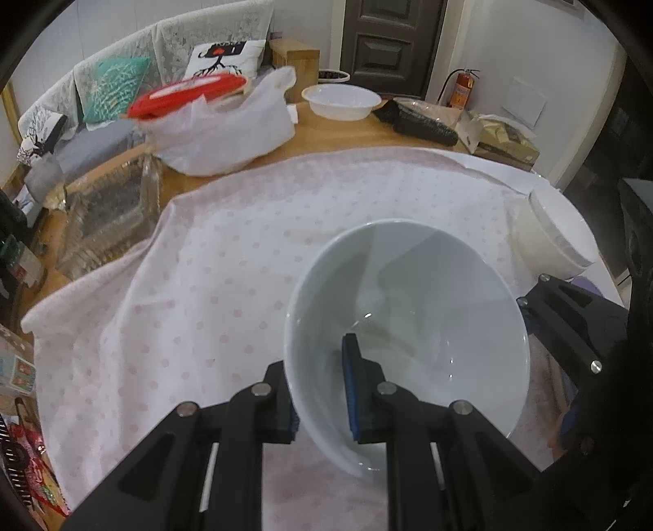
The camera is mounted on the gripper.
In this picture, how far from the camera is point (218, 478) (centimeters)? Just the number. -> 4.2
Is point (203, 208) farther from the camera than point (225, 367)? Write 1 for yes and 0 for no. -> 1
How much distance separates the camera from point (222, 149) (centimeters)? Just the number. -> 23.0
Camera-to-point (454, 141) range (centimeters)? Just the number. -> 34.8
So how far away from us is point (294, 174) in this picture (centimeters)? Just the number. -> 27.4
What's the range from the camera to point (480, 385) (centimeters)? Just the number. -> 10.7
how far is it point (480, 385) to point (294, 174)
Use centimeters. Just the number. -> 27.3
